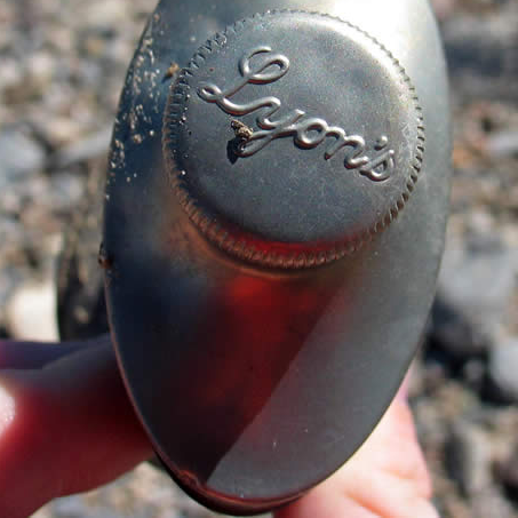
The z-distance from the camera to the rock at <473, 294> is 44 cm.
